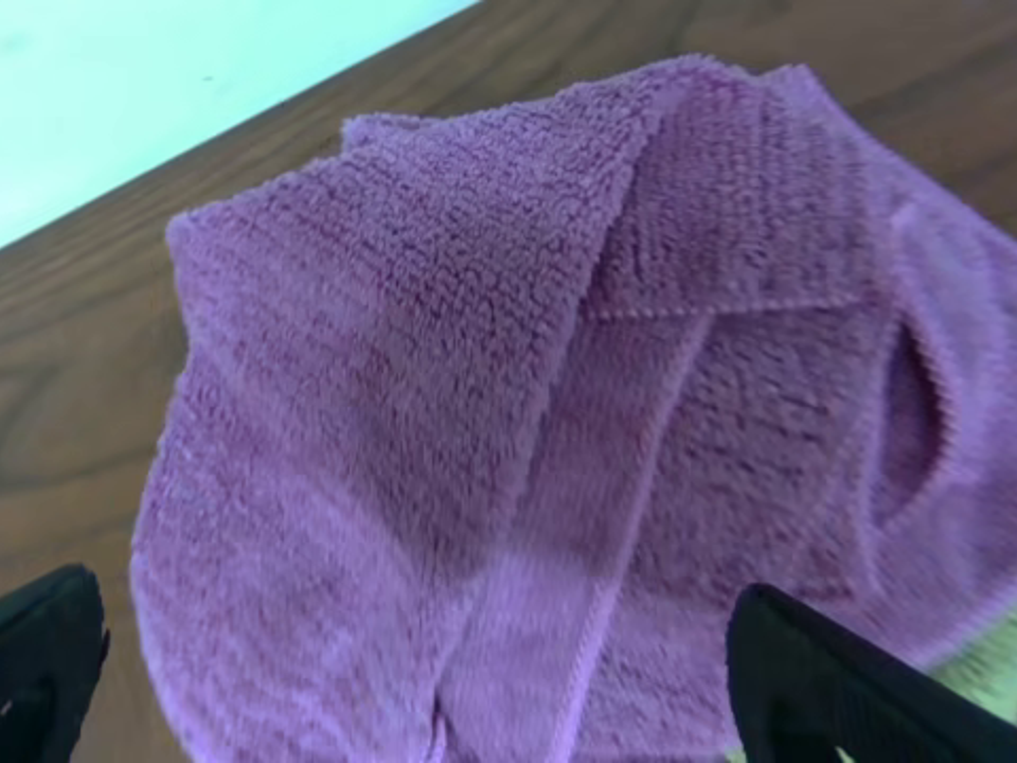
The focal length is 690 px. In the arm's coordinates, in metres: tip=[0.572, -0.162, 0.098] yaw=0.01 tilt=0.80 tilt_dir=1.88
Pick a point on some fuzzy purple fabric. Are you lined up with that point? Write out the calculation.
Fuzzy purple fabric: at (634, 361)
Spot straight below the gripper: (496, 623)
Error right in the image ≈ 0.033 m
Error up in the image ≈ 0.049 m
Image right, in the arm's axes = (cos(yaw), sin(yaw)) = (cos(0.01), sin(0.01)) = (1.000, 0.010)
Image up, in the arm's axes = (-sin(yaw), cos(yaw)) = (-0.010, 1.000)
Move = error right · image right + error up · image up = 0.033 · (1.000, 0.010) + 0.049 · (-0.010, 1.000) = (0.033, 0.049) m
Goal = tip + move = (0.572, -0.162) + (0.033, 0.049) = (0.605, -0.113) m
Distance to move = √(0.033² + 0.049²) = 0.059 m
Lined up (within 0.02 m)? 0.059 ≥ 0.02, so no
